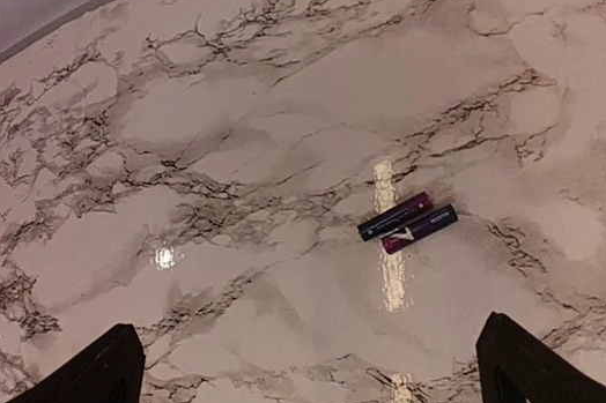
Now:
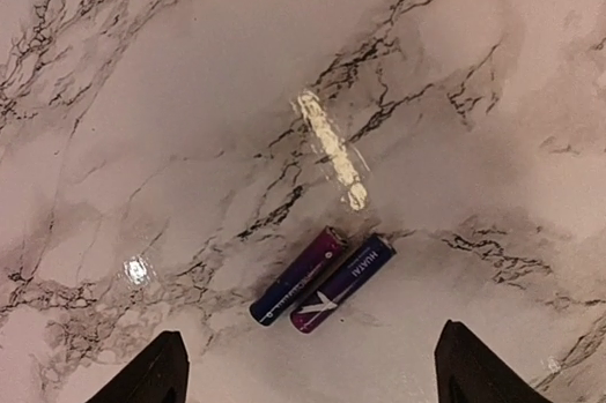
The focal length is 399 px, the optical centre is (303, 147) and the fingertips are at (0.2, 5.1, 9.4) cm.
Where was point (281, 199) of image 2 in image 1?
[402, 169]
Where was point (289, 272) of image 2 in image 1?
[393, 209]
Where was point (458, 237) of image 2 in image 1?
[496, 227]
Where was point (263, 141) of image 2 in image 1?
[402, 133]
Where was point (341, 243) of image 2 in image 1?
[430, 202]
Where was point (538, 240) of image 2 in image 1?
[542, 248]
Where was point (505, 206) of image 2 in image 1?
[528, 219]
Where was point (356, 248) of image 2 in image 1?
[437, 209]
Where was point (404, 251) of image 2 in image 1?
[462, 223]
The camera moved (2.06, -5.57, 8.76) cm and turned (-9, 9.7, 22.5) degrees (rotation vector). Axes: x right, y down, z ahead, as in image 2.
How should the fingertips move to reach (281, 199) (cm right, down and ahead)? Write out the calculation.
In image 1: (402, 169)
Lens distortion: small
Corrected for the turn = (402, 169) rotated by (9, -9.7, -22.5) degrees = (323, 82)
Disparity in y = 82 - 199 = -117 px
Pixels from centre = 82 - 147 = -65 px
Depth = (focal length * move down - pixels from centre * move ahead) / disparity = (399 * (-5.57) - (-65) * 8.76) / (-117) = (-2222.43 - (-569.4)) / (-117) = -1653.03 / (-117) = 14.1 cm
Right of the camera = (x - centre x) * depth / focal length = (281 - 303) * 14.1 / 399 = -0.8 cm
Down from the camera = (y - centre y) * depth / focal length = (199 - 147) * 14.1 / 399 = 1.8 cm
From the fingertips = (right, down, depth) - fingertips = (-0.8, 1.8, 14.1) - (0.2, 5.1, 9.4) = (-1.0, -3.3, 4.7) cm
Between the fingers? no
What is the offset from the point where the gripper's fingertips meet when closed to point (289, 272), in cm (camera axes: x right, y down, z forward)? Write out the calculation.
In image 1: (393, 209)
Lens distortion: small
Corrected for the turn = (393, 209) rotated by (9, -9.7, -22.5) degrees = (329, 122)
Disparity in y = 122 - 272 = -150 px
Pixels from centre = 122 - 147 = -25 px
Depth = (focal length * move down - pixels from centre * move ahead) / disparity = (399 * (-5.57) - (-25) * 8.76) / (-150) = (-2222.43 - (-219)) / (-150) = -2003.43 / (-150) = 13.4 cm
Right of the camera = (x - centre x) * depth / focal length = (289 - 303) * 13.4 / 399 = -0.5 cm
Down from the camera = (y - centre y) * depth / focal length = (272 - 147) * 13.4 / 399 = 4.2 cm
From the fingertips = (right, down, depth) - fingertips = (-0.5, 4.2, 13.4) - (0.2, 5.1, 9.4) = (-0.7, -0.9, 4.0) cm
Between the fingers? no
